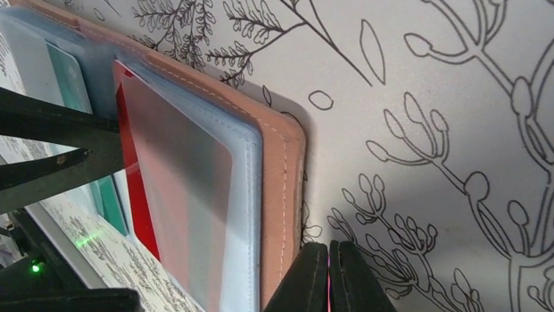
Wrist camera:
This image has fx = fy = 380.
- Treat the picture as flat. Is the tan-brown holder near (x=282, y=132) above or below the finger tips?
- above
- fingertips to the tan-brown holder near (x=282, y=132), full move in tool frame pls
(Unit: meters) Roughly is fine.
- left 0.01 metres, up 0.03 metres, forward 0.00 metres
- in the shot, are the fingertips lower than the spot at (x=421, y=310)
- no
